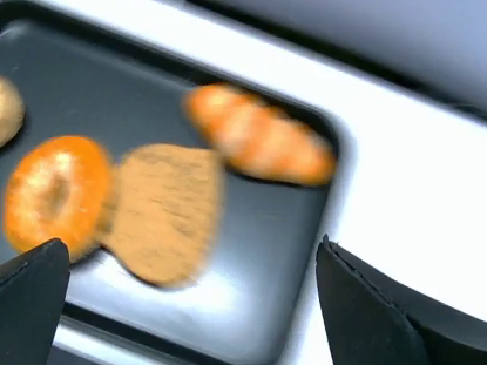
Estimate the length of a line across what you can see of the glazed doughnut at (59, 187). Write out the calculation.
Physical size: about 7.8 cm
Opposite edges: (7, 185), (105, 205)
Size in pixels = sqrt((105 - 7)^2 + (205 - 185)^2) = 100 px
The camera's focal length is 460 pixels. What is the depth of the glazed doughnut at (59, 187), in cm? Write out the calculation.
Depth = focal length * physical size / size in pixels = 460 * 7.8 / 100 = 35.9 cm
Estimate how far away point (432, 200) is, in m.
0.426
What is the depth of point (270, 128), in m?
0.382
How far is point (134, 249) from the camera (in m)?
0.353
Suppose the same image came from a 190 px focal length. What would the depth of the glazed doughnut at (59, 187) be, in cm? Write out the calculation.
Depth = focal length * physical size / size in pixels = 190 * 7.8 / 100 = 14.8 cm
